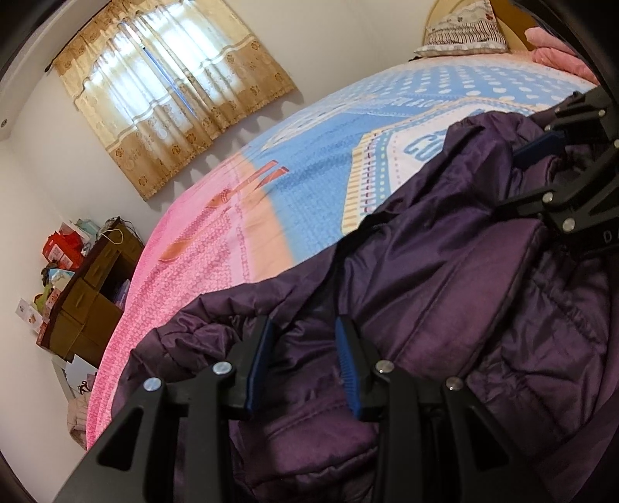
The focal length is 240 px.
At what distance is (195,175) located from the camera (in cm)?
159.3

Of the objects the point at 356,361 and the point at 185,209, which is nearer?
the point at 356,361

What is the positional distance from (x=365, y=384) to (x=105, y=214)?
2.190 metres

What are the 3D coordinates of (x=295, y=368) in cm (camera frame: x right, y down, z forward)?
(-0.4, 5.7, 12.3)

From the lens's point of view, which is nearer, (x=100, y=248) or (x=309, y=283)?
(x=309, y=283)

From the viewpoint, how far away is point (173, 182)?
1.557 meters

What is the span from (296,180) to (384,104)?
0.280 metres

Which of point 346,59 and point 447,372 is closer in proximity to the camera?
point 447,372

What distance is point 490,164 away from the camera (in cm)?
12.4

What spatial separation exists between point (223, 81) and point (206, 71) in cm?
15.6

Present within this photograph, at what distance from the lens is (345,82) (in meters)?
1.470

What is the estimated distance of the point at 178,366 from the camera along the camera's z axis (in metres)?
0.136

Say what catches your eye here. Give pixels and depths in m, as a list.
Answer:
- curtain (166, 96): 1.174 m

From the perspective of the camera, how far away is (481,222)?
0.119 metres

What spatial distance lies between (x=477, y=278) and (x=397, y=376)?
60mm

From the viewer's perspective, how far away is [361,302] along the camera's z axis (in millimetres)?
132

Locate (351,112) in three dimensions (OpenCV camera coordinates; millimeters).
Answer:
(110, -341, 454)

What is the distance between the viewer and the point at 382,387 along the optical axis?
69mm
